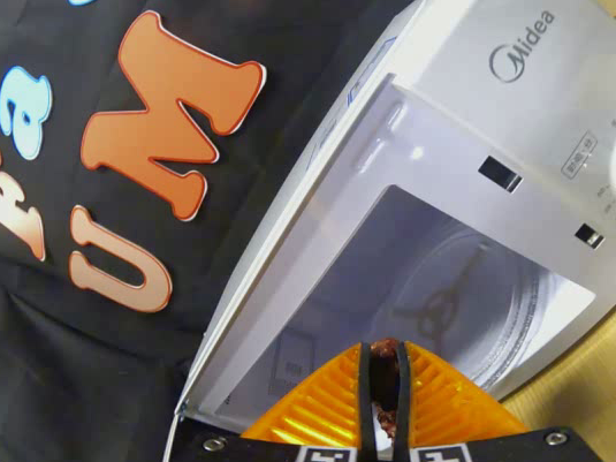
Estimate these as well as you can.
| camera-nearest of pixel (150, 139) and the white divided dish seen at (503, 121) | Can't see any white divided dish |
